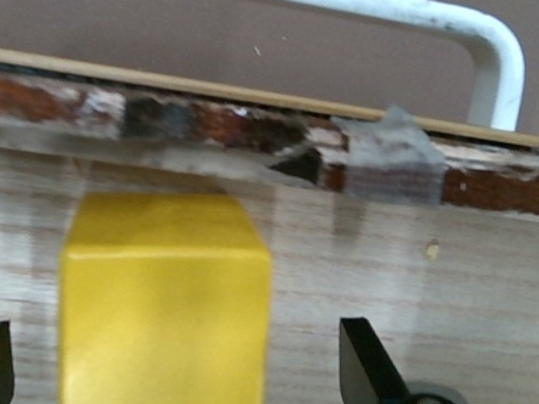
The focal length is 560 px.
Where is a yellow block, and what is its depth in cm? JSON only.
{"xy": [167, 278], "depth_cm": 11.9}
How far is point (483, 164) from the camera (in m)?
0.11
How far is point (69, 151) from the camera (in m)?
0.12
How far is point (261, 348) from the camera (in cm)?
12.4
